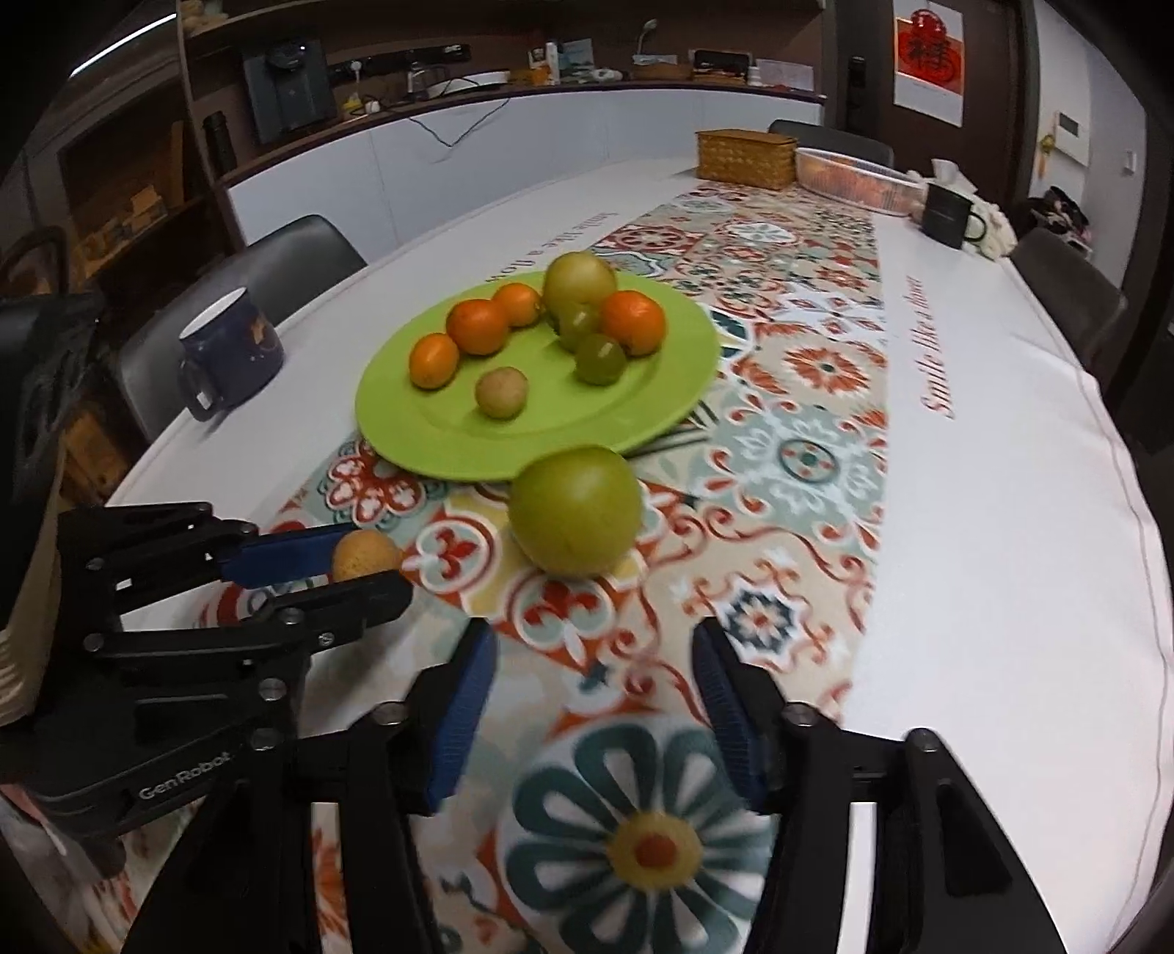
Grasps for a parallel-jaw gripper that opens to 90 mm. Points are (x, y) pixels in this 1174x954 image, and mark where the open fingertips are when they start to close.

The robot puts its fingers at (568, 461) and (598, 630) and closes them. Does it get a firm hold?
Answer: Yes

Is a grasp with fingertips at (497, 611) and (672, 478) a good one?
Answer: Yes

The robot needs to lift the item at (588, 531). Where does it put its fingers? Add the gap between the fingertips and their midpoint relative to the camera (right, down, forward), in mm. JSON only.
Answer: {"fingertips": [[501, 550], [651, 501]], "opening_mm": 61, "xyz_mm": [-6, 8, 171]}

